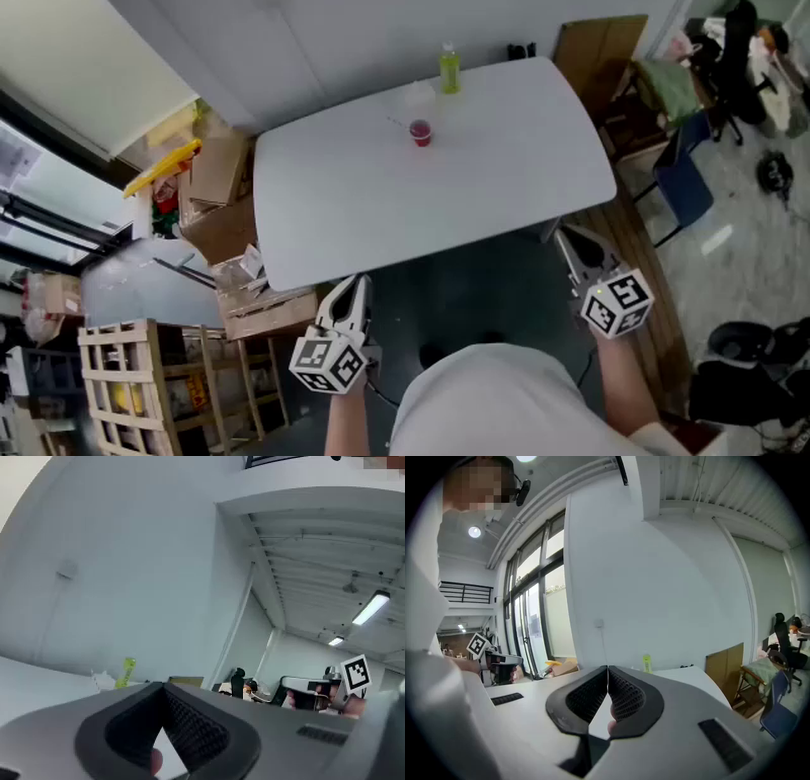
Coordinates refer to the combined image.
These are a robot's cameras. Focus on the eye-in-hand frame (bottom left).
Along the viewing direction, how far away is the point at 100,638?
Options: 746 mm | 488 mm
746 mm
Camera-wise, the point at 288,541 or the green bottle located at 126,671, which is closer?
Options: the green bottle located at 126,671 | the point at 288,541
the green bottle located at 126,671
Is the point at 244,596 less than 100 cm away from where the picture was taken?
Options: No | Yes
No
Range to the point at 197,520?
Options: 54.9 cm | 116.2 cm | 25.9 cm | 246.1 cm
116.2 cm
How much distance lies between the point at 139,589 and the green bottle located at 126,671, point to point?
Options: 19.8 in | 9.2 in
19.8 in
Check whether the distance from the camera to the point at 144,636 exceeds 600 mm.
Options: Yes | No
Yes
